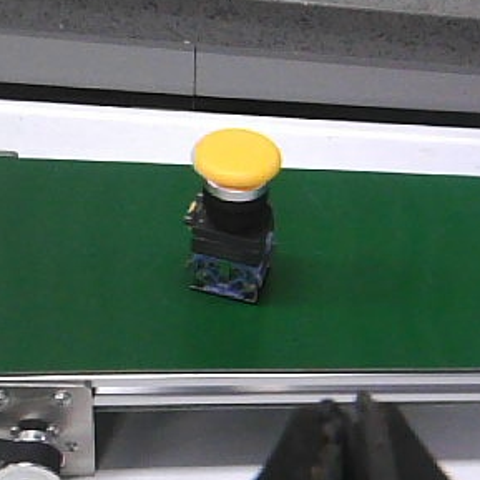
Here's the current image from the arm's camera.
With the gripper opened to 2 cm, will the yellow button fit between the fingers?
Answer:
no
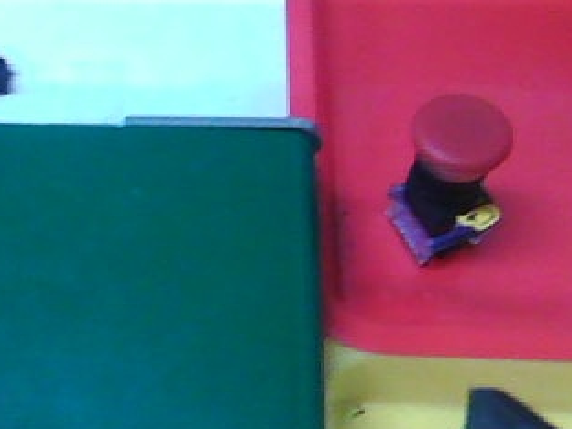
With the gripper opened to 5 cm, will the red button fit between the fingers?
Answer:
yes
